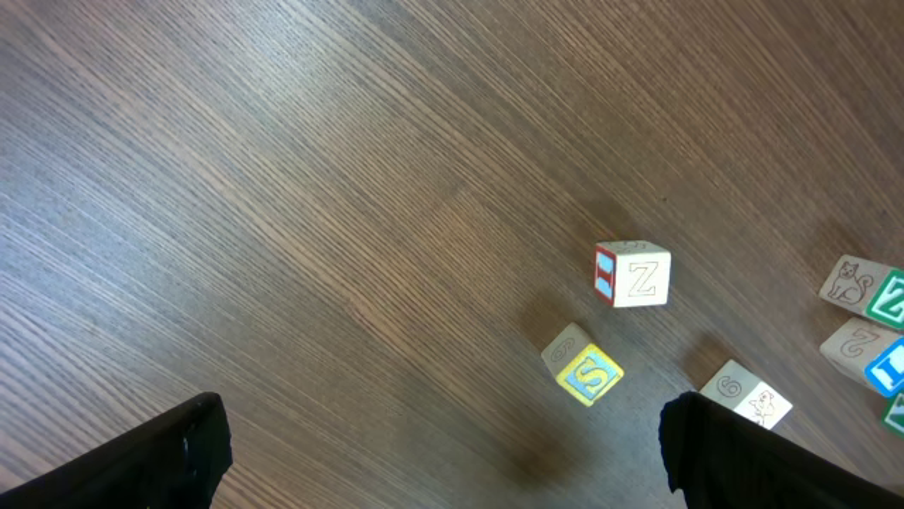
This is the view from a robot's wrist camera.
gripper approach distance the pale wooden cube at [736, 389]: 14.2 centimeters
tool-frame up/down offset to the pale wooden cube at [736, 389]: down by 12.2 centimeters
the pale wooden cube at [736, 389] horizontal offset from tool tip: right by 17.2 centimeters
